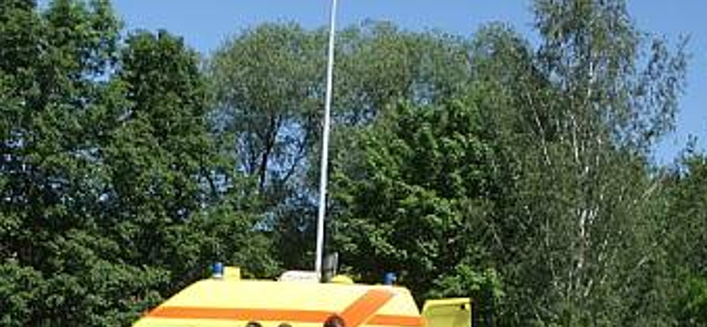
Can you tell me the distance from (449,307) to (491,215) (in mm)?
25247

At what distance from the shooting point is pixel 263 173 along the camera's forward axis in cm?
6078

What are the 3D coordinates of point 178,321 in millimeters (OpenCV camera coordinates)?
(-2005, 1820, 16899)

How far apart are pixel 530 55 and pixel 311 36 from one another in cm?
1878

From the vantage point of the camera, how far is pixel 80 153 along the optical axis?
40339 millimetres

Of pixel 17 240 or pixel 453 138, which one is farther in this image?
pixel 453 138

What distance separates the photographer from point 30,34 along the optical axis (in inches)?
1562

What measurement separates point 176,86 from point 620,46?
13048 millimetres

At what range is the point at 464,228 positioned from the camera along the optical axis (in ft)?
158

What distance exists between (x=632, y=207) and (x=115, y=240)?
14141 millimetres

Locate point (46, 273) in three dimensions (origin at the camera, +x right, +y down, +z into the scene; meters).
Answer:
(-8.44, 3.03, 40.25)

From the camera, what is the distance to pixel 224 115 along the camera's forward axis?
59.9m

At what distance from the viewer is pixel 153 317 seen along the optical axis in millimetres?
16882

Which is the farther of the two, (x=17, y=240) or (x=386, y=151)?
(x=386, y=151)

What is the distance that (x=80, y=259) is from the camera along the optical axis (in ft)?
130

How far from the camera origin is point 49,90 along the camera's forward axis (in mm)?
40021

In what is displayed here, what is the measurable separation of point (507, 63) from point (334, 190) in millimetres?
10017

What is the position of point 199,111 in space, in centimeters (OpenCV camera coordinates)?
(-475, -162, 4568)

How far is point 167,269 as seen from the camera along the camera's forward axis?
42.8 m

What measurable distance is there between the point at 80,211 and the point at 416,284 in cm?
1299
